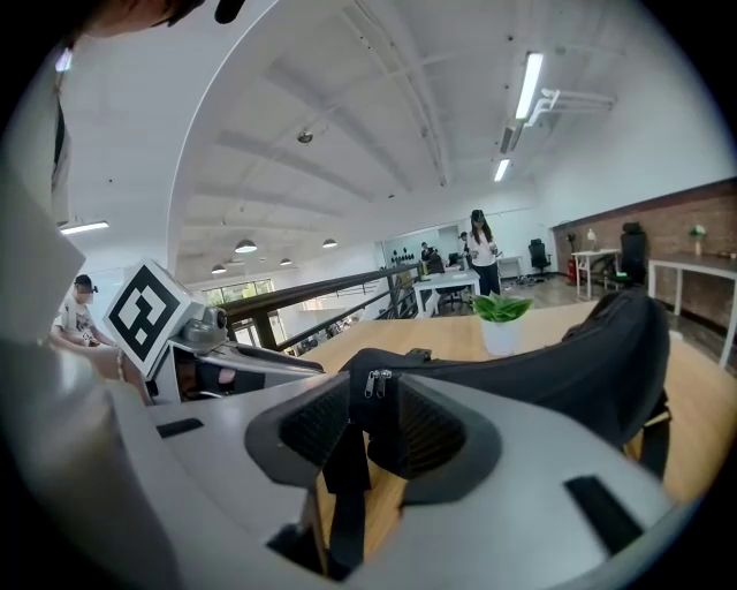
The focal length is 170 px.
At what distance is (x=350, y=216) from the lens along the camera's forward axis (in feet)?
20.981

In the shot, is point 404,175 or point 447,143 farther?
point 404,175

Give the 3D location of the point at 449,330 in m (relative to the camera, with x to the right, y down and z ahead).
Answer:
(0.290, 0.145, 0.598)

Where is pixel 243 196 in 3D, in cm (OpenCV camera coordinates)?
(-310.1, -229.8, 337.9)

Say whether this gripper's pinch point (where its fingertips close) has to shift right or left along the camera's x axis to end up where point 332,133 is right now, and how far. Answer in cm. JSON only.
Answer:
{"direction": "left", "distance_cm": 70.2}

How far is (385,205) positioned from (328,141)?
3.555 m

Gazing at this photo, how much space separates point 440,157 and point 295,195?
390.5 centimetres

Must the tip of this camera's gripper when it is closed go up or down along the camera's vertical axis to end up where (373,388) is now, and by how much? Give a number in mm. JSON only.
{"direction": "down", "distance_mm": 56}

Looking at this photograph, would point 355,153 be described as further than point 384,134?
Yes

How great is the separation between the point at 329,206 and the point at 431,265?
416.9 centimetres

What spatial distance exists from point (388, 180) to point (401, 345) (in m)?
5.388

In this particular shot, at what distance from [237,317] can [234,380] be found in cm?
57.3

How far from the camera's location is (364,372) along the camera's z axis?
0.649 feet

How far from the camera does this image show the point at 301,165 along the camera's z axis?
10.602 ft

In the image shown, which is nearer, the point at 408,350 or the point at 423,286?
the point at 408,350

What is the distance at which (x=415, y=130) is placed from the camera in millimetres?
2677

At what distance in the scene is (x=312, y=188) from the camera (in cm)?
427.3

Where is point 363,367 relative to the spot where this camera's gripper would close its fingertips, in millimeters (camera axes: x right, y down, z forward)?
(-2, 43, 100)

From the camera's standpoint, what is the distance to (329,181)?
158.93 inches

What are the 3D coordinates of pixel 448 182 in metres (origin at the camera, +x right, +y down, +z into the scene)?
(2.443, -3.390, 4.682)

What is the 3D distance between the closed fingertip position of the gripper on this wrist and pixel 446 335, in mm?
537

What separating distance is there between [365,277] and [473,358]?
1069 mm

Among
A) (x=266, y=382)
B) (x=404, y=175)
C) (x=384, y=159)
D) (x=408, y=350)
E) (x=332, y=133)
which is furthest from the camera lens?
(x=404, y=175)

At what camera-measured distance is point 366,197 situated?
546.3cm

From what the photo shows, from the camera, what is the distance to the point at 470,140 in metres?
2.714

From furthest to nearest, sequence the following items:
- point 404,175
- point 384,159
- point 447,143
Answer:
point 404,175
point 384,159
point 447,143

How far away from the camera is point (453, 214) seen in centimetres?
518.9
